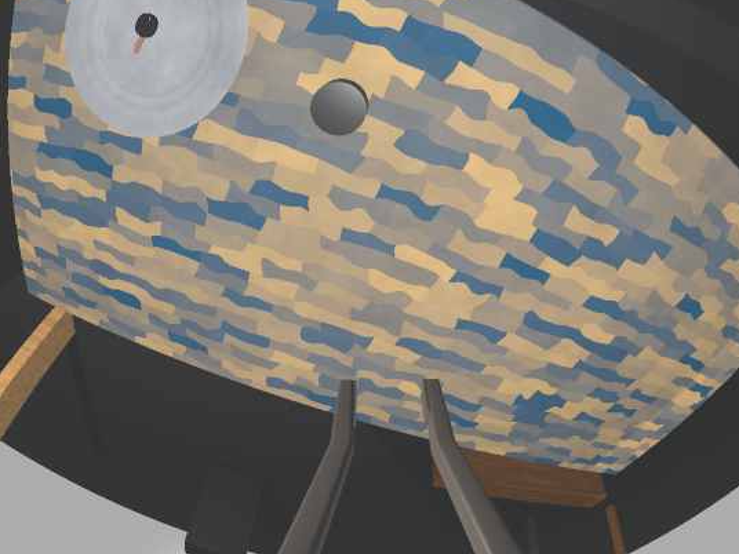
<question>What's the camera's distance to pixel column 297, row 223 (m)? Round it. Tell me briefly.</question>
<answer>Roughly 0.44 meters.</answer>
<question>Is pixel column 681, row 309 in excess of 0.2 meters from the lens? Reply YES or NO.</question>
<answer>YES.</answer>
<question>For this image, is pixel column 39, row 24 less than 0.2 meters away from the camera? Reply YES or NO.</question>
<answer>NO.</answer>
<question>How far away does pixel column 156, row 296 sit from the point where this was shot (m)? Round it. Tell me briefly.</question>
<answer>Around 0.52 meters.</answer>
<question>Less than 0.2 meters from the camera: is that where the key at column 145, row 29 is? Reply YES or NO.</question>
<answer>NO.</answer>
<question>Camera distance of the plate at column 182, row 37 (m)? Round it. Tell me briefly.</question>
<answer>0.32 meters from the camera.</answer>
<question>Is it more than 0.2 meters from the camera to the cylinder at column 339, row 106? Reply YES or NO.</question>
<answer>YES.</answer>
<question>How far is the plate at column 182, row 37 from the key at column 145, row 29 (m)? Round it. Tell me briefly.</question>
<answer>~0.04 meters</answer>
